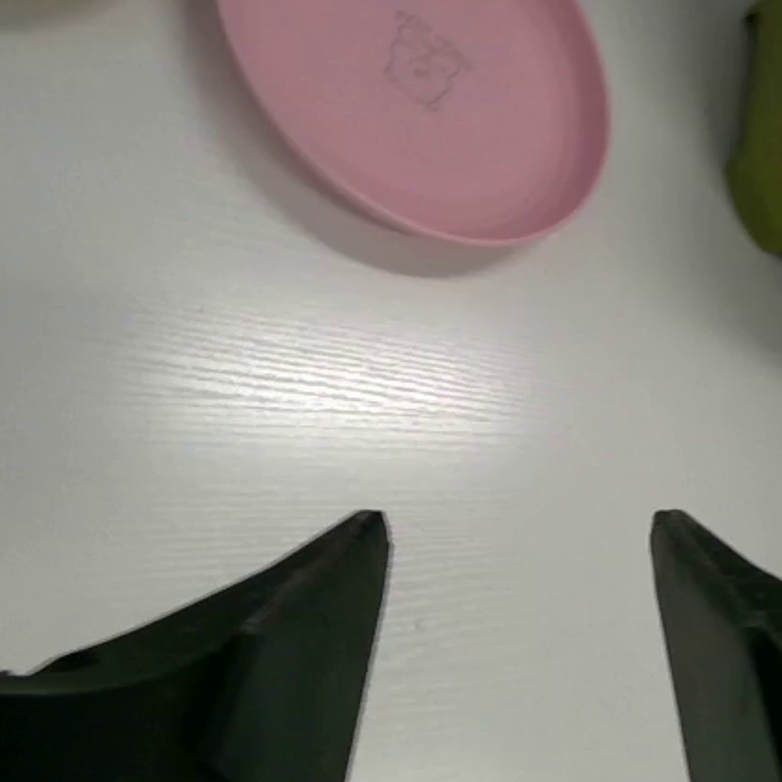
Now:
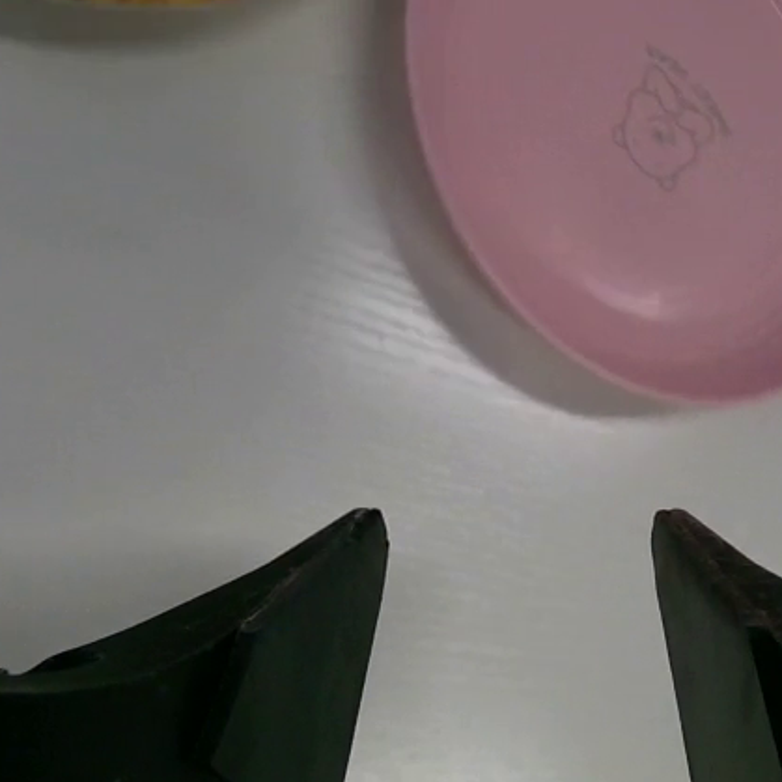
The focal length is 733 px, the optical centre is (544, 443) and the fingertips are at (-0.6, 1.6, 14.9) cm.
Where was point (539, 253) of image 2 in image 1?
[354, 163]
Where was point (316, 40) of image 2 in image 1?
[146, 22]
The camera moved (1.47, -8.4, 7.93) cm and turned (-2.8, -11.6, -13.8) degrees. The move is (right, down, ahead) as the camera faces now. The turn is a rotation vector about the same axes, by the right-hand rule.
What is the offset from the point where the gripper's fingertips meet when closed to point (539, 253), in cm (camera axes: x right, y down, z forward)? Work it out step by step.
Match in image 1: (354, 163)
Lens distortion: small
Without the rotation = (354, 163) rotated by (2.8, 11.6, 13.8) degrees = (578, 108)
Disparity in y = 108 - 253 = -145 px
Pixels from centre = 108 - 443 = -335 px
Depth = (focal length * move down - pixels from centre * move ahead) / disparity = (733 * (-8.4) - (-335) * 7.93) / (-145) = (-6157.2 - (-2656.55)) / (-145) = -3500.65 / (-145) = 24.1 cm
Right of the camera = (x - centre x) * depth / focal length = (539 - 544) * 24.1 / 733 = -0.2 cm
Down from the camera = (y - centre y) * depth / focal length = (253 - 443) * 24.1 / 733 = -6.2 cm
Offset = (right, down, depth) - fingertips = (-0.2, -6.2, 24.1) - (-0.6, 1.6, 14.9) = (0.4, -7.8, 9.2) cm
If I closed now, would that point be between the fingertips? no
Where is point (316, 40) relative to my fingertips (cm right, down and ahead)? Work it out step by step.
Match in image 1: (146, 22)
Lens distortion: small
Without the rotation = (146, 22) rotated by (2.8, 11.6, 13.8) degrees = (419, -58)
Disparity in x = 419 - 316 = 103 px
Pixels from centre = 419 - 544 = -125 px
Depth = (focal length * move right - pixels from centre * move ahead) / disparity = (733 * 1.47 - (-125) * 7.93) / 103 = (1077.51 - (-991.25)) / 103 = 2068.76 / 103 = 20.1 cm
Right of the camera ≈ -6.3 cm
Down from the camera ≈ -11.2 cm
Offset = (right, down, depth) - fingertips = (-6.3, -11.2, 20.1) - (-0.6, 1.6, 14.9) = (-5.7, -12.8, 5.2) cm
If I closed now, would that point be between the fingertips? no
